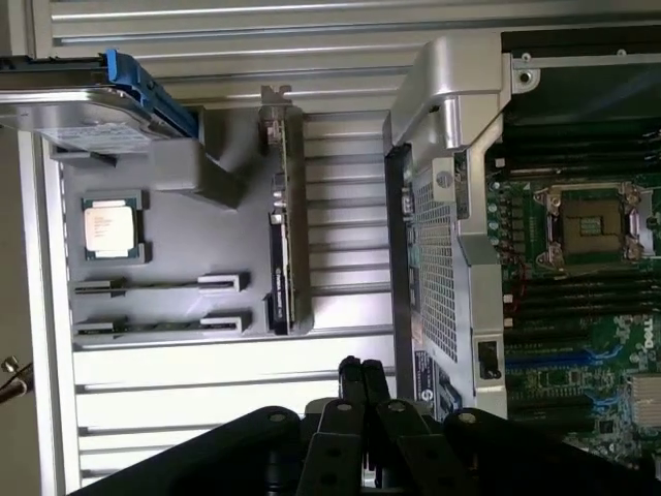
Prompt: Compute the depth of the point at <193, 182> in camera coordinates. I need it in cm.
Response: The depth is 22.7 centimetres.

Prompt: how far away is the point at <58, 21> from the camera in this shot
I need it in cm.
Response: Estimated at 37.0 centimetres.

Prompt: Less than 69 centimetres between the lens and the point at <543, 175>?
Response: yes

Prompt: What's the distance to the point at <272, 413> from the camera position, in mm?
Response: The depth is 102 millimetres.

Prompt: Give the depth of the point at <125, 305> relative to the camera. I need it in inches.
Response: Around 14.2 inches.

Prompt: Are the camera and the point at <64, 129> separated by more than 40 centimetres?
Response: no

